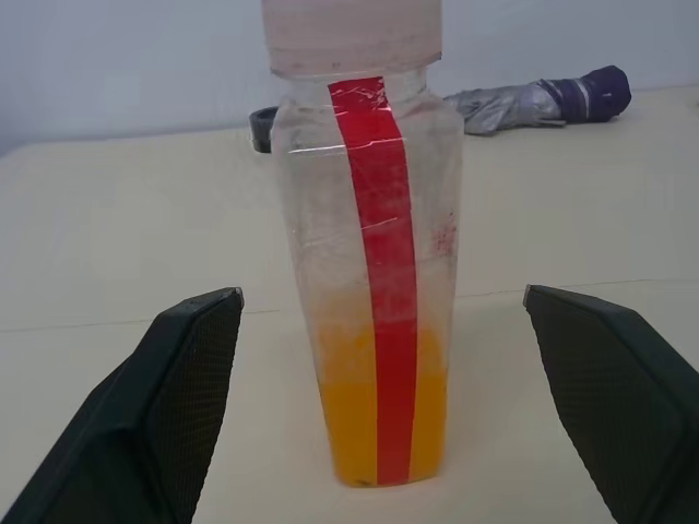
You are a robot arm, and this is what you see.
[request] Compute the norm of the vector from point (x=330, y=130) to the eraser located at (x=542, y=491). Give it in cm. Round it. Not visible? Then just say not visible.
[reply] not visible
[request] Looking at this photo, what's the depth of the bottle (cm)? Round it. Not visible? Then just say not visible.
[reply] Approximately 11 centimeters
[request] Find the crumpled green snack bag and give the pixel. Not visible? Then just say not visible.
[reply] not visible
